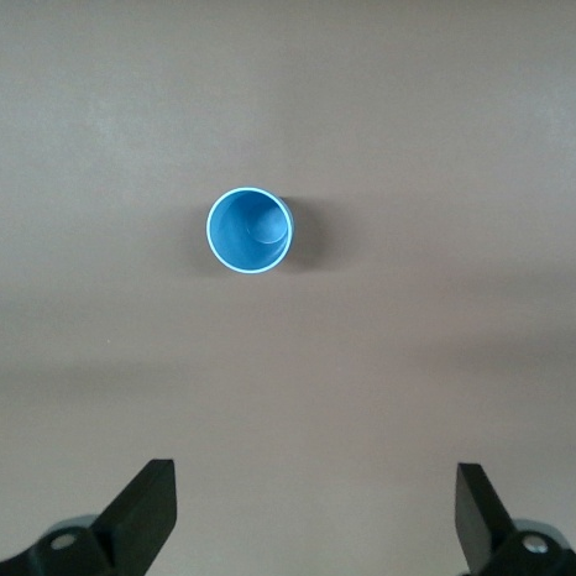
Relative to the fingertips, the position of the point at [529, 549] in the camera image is lower.
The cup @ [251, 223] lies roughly 0.416 meters from the fingertips.
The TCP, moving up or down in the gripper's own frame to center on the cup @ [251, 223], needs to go 0.100 meters up.
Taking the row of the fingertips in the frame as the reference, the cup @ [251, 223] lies above it.
